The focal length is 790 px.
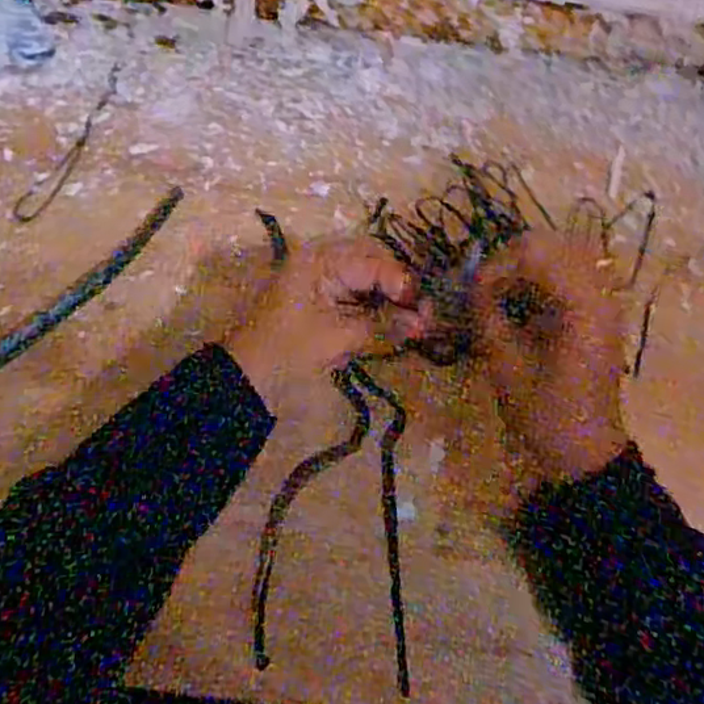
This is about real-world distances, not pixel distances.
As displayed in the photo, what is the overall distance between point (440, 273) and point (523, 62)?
188mm

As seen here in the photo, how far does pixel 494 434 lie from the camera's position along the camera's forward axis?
447mm

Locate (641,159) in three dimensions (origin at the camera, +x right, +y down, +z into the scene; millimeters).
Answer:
(203, -135, 555)

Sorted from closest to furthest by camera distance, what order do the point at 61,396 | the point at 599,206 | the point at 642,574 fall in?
the point at 642,574, the point at 61,396, the point at 599,206

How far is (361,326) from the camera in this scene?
1.579 feet

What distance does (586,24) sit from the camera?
54.4 centimetres

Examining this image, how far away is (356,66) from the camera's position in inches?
22.39

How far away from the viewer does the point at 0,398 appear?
45.2 cm

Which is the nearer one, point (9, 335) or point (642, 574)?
point (642, 574)

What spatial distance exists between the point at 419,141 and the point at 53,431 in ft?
0.999

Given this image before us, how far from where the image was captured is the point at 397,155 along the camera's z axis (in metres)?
0.540

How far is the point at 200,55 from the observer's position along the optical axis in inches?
22.29

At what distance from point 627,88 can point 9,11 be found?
44.5 centimetres

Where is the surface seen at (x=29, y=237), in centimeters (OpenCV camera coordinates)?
(-20.3, -7.2, 49.8)

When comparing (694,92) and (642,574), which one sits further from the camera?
(694,92)

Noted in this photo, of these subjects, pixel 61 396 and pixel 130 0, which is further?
pixel 130 0

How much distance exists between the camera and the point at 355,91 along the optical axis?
1.855ft

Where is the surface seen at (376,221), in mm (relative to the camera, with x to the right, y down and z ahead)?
(16, -84, 511)

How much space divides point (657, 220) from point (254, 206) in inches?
10.55

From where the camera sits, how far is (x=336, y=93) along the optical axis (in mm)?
565

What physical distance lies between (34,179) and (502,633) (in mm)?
398

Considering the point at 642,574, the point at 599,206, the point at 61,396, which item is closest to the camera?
the point at 642,574

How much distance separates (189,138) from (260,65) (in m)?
0.082
